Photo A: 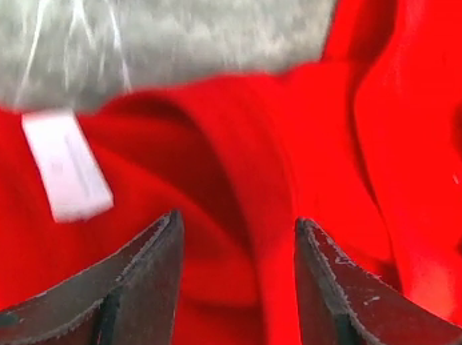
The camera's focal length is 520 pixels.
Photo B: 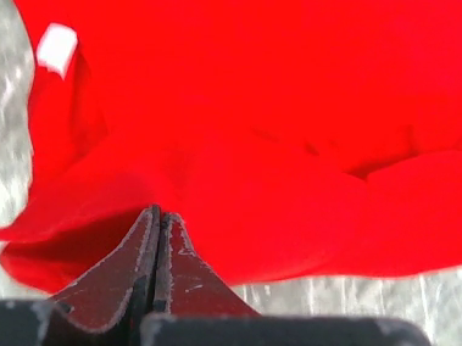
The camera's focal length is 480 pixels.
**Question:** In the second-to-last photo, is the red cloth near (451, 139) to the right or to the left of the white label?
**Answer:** right

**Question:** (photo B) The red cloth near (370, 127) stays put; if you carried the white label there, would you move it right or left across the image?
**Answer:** right

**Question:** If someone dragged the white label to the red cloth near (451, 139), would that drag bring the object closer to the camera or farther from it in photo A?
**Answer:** farther

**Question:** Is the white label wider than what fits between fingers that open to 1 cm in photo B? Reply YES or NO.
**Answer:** YES

